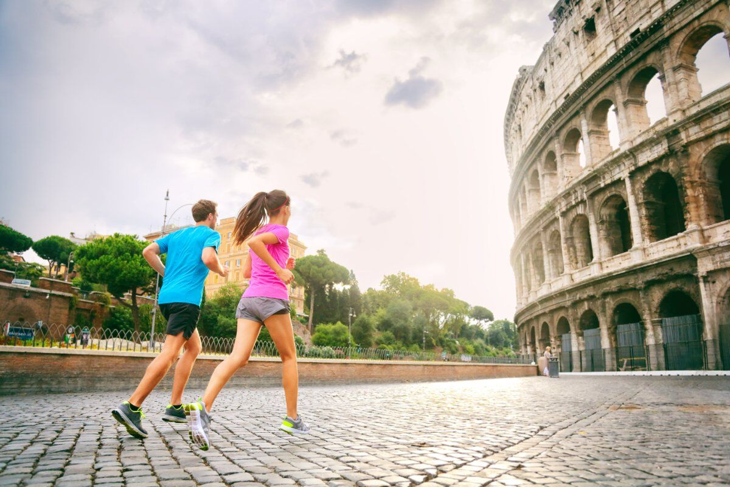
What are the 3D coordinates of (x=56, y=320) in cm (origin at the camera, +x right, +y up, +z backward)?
(-2196, -548, -3441)

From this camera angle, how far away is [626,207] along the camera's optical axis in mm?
21969

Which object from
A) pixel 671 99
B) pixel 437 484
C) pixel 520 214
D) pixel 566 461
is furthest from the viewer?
pixel 520 214

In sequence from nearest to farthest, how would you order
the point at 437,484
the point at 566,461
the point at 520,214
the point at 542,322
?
1. the point at 437,484
2. the point at 566,461
3. the point at 542,322
4. the point at 520,214

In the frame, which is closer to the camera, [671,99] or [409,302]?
[671,99]

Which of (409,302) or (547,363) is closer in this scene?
(547,363)

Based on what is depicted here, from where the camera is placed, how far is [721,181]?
18.7 m

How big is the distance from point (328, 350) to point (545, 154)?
19116 millimetres

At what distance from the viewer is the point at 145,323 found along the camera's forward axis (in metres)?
36.9

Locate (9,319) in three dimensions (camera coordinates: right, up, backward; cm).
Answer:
(-2304, -495, -3128)

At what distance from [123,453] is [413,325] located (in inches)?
2303

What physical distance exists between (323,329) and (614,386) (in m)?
37.7

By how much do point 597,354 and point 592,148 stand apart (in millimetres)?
10153

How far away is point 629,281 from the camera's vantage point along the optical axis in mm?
21062

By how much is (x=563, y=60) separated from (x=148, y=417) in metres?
29.1

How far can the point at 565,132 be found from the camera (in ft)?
87.9

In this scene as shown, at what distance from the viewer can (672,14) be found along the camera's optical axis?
19719 mm

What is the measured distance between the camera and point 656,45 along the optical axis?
20.7 m

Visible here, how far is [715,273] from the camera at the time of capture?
17438 millimetres

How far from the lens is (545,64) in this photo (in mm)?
29797

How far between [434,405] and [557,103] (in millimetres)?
25027

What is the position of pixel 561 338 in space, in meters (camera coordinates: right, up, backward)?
(10.96, -5.32, -26.97)

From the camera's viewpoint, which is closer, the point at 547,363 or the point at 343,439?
the point at 343,439
